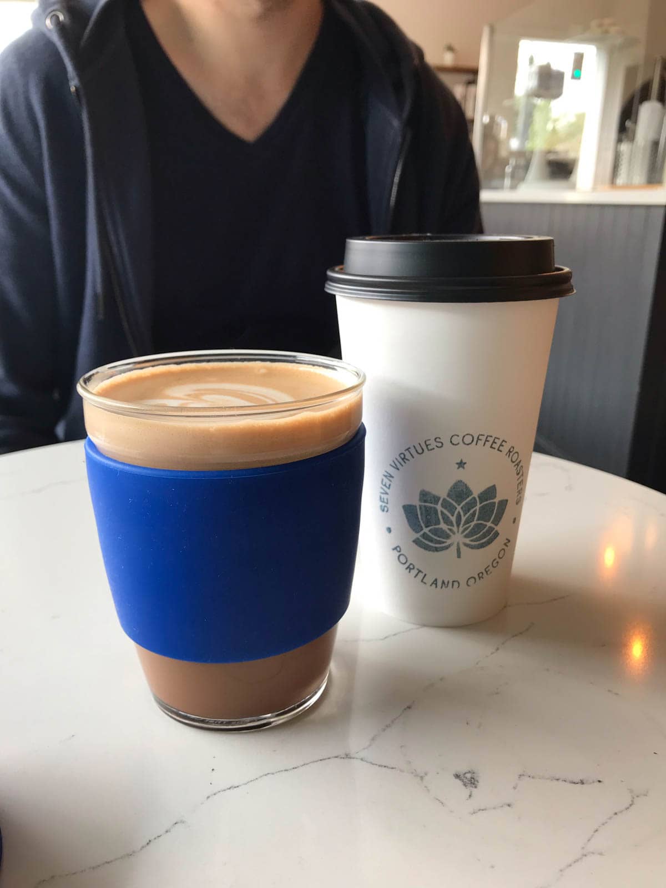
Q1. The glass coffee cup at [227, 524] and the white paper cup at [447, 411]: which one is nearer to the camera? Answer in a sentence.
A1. Looking at the glass coffee cup at [227, 524] and the white paper cup at [447, 411], what sits nearer the lens is the glass coffee cup.

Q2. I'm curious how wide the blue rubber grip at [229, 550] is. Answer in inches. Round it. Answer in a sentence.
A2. Edge to edge, the blue rubber grip at [229, 550] spans 3 inches.

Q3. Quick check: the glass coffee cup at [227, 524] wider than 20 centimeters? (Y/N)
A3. N.

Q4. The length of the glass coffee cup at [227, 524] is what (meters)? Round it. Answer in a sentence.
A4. A ruler laid along the glass coffee cup at [227, 524] would read about 0.12 meters.

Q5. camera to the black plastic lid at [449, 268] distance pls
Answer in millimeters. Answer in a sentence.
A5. The black plastic lid at [449, 268] sits 343 millimeters from the camera.

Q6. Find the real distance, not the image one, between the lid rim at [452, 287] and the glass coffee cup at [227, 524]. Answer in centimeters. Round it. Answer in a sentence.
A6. Taking depth into account, the lid rim at [452, 287] and the glass coffee cup at [227, 524] are 11 centimeters apart.

